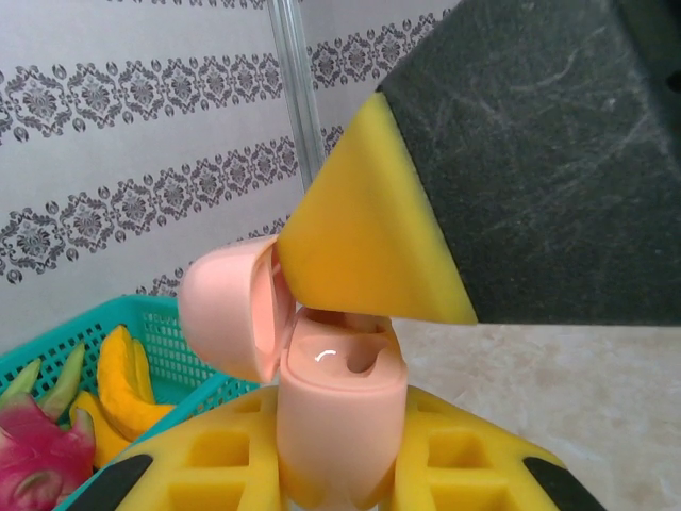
Between pixel <343, 32> and the pale pink charging case at <341, 409>, the lens is nearest to the pale pink charging case at <341, 409>.
In the real scene, pixel <545, 411> and pixel <56, 157> are separated by 55.7 cm, point to point.
The offset in depth of pixel <56, 157> relative to pixel <604, 71> is 40.5 cm.
